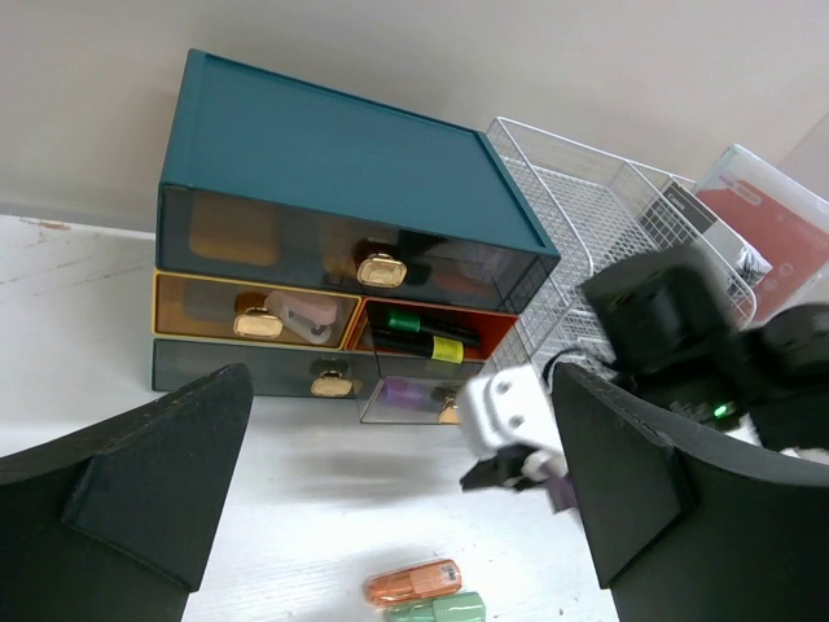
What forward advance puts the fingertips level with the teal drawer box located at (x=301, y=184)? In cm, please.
23.8

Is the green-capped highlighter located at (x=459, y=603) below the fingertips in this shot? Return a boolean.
true

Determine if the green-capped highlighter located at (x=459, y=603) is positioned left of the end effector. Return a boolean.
false

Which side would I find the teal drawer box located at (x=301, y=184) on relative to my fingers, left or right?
left

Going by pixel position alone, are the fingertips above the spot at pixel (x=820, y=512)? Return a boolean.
true

